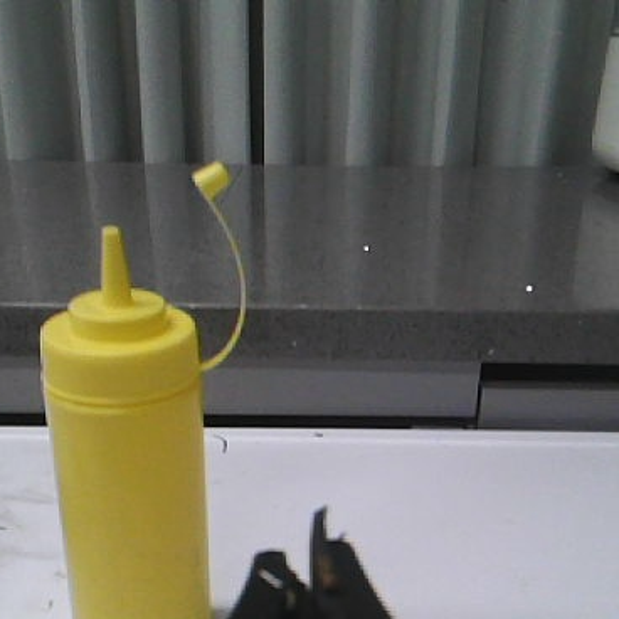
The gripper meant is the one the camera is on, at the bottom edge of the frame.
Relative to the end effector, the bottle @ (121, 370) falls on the left.
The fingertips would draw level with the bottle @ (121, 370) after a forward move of 192 mm.
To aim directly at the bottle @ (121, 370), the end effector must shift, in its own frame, down.
